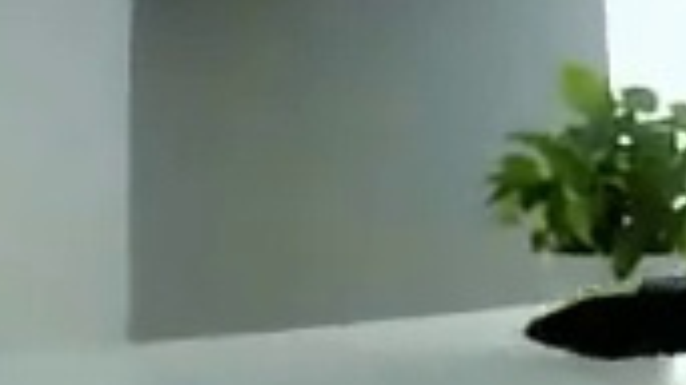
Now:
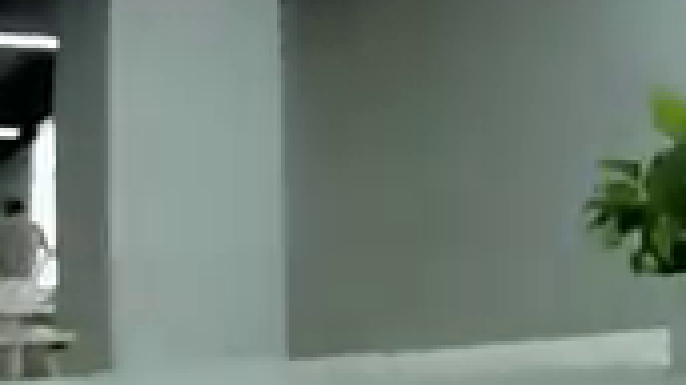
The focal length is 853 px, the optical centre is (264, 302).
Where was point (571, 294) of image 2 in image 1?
[450, 274]
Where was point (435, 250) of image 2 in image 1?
[288, 220]
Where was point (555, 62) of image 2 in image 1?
[422, 30]
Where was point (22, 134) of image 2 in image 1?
out of view
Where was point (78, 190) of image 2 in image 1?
out of view
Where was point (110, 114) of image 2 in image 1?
out of view
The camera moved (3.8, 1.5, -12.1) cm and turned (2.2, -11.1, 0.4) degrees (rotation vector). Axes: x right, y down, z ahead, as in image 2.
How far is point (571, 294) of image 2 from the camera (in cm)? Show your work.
Match in image 1: (450, 274)
Lens distortion: too large to triangulate
Depth by eye ~ 257.3 cm
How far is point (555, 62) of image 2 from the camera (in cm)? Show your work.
Match in image 1: (422, 30)
Lens distortion: too large to triangulate
Depth by eye ~ 257.4 cm
